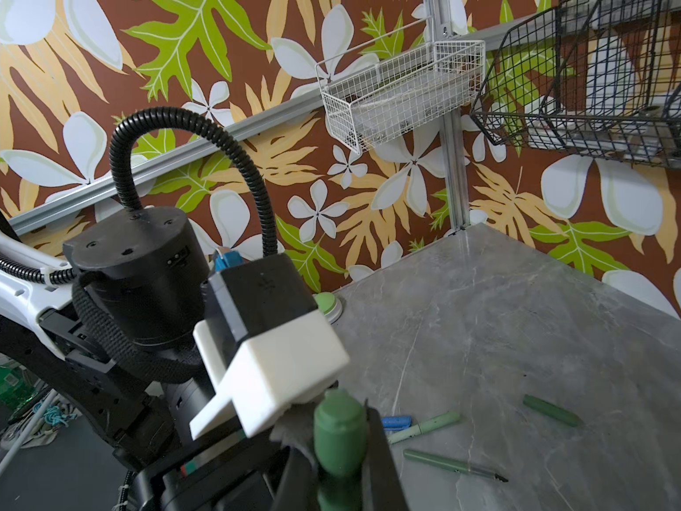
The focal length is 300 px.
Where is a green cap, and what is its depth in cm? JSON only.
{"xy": [341, 434], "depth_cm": 7.1}
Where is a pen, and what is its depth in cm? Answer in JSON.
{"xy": [432, 459], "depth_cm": 38.9}
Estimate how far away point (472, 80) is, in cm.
52.8
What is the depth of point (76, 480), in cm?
55.7
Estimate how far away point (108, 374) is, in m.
0.202
